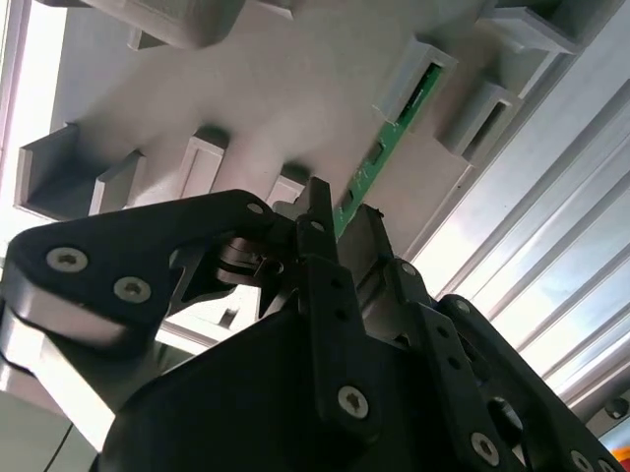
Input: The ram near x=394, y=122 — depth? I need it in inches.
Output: Roughly 7.0in.
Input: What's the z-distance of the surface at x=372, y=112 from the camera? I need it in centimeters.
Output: The surface at x=372, y=112 sits about 19.6cm away.
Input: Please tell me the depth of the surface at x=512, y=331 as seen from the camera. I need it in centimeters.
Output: The camera is 27.8cm from the surface at x=512, y=331.
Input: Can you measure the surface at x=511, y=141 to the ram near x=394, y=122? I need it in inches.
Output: Around 3.0in.
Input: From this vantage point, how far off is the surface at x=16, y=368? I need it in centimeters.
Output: I'd say 7.6cm.
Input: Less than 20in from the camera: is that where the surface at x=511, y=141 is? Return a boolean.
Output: True
